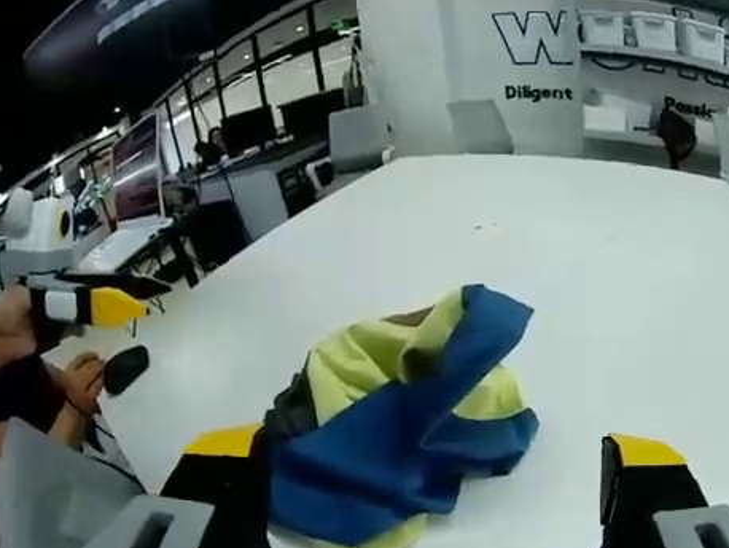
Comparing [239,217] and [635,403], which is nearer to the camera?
[635,403]

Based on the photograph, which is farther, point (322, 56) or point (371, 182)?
point (322, 56)

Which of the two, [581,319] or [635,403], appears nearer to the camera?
[635,403]

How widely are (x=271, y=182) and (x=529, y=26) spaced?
7.346 ft

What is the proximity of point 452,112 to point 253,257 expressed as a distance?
163.5 cm

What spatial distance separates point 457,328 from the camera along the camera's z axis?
0.190 m

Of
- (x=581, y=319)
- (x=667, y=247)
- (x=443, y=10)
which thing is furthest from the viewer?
(x=443, y=10)

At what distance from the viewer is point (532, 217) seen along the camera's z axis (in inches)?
21.67

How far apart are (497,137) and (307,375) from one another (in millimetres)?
2107

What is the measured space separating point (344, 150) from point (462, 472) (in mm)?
2369

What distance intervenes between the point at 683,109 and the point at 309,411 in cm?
295.6

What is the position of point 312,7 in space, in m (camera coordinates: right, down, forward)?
(-0.775, -3.087, 2.997)

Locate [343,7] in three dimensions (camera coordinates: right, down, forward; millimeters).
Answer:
(-399, -2935, 2868)

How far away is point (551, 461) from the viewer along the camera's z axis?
0.629ft

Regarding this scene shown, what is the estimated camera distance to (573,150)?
2.119 m

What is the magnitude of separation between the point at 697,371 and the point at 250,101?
506.3 centimetres

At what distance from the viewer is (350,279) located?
49.8 cm

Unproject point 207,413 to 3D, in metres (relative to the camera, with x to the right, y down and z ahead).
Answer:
(-0.182, 0.151, 0.326)

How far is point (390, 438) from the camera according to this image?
20.4 cm

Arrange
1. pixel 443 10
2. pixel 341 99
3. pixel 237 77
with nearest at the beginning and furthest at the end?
pixel 443 10 < pixel 341 99 < pixel 237 77

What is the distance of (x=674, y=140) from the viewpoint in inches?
47.51

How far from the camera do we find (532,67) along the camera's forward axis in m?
1.982

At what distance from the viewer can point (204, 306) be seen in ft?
1.785
